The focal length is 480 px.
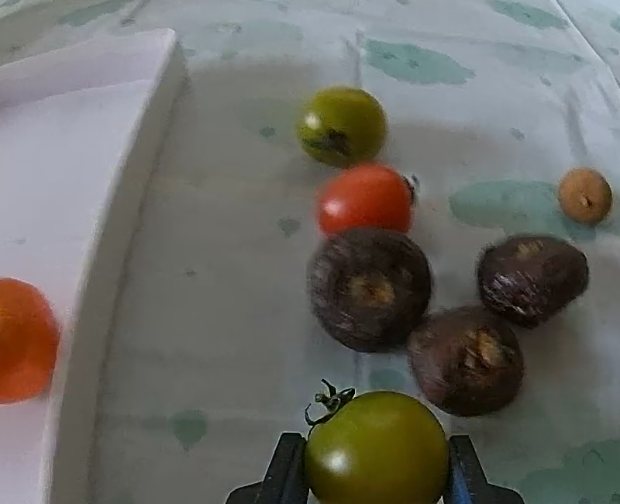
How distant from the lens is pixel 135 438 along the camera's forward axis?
0.456 ft

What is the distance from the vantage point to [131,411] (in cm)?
14.5

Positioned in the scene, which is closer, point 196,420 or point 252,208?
point 196,420

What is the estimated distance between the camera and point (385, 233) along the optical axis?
5.77 inches

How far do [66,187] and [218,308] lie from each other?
0.350 feet

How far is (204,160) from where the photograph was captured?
0.694ft

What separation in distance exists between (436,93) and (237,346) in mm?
169

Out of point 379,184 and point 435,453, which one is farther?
point 379,184

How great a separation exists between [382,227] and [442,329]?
37 millimetres

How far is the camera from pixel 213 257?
179mm

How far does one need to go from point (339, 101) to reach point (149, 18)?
0.215 metres

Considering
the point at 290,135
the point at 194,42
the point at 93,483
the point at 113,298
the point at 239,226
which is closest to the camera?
the point at 93,483

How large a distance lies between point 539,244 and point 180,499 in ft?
0.472

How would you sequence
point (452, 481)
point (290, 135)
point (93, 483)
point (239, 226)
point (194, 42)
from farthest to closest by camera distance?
point (194, 42)
point (290, 135)
point (239, 226)
point (93, 483)
point (452, 481)

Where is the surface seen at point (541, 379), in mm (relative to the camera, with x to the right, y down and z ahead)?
(79, 42, 144)

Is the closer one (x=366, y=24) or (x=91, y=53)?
(x=91, y=53)

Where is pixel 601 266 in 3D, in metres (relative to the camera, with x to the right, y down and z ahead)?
(0.120, 0.003, 0.171)

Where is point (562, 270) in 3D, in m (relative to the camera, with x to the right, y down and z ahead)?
(0.082, 0.004, 0.140)

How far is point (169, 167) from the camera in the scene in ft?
0.691

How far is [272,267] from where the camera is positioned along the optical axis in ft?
0.575

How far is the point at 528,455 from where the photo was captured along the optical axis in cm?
12.9

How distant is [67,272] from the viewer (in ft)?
0.579
